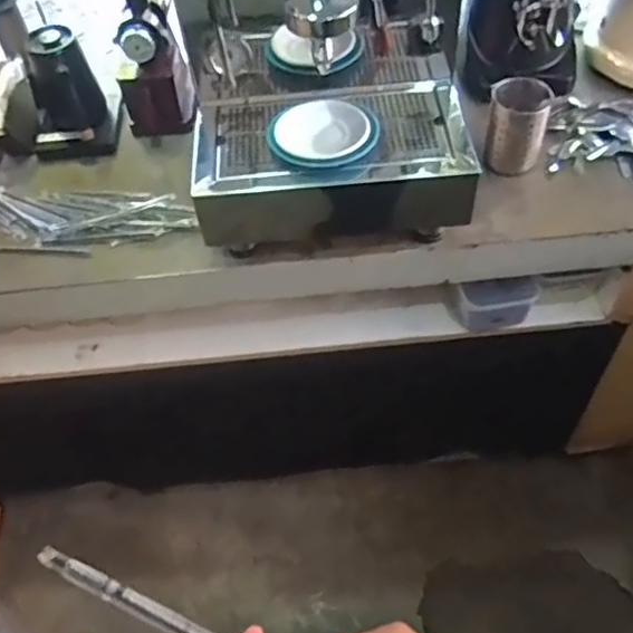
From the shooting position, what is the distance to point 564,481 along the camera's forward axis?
5.790 feet

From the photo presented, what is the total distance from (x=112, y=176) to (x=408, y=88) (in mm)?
563

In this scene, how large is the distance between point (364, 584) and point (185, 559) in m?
0.458

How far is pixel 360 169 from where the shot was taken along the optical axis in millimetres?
942

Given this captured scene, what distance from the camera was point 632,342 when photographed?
1.355 m

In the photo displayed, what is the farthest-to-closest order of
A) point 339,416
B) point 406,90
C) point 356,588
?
point 339,416, point 356,588, point 406,90

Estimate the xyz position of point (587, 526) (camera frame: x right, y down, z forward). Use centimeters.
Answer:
(70.7, 54.8, 169.8)

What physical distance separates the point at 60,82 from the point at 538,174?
33.26 inches

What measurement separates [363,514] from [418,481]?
186mm

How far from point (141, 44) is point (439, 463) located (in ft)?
4.344

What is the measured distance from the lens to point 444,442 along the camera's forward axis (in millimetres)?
1872

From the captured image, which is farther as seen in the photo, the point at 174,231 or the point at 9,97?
the point at 9,97

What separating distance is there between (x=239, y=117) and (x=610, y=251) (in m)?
0.643

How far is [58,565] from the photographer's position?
1.339ft

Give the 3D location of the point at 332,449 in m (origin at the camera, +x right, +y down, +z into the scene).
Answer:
(0.048, 0.408, 1.982)

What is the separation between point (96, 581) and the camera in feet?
1.345

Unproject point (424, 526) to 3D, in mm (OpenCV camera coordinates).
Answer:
(288, 559, 1723)

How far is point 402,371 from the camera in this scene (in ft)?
6.109

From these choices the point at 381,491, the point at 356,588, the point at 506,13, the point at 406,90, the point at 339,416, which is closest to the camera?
the point at 406,90

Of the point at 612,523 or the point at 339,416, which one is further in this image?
the point at 339,416

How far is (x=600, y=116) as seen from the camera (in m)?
1.193

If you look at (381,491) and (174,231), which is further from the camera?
(381,491)

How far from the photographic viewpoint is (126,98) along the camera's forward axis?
119.2 centimetres
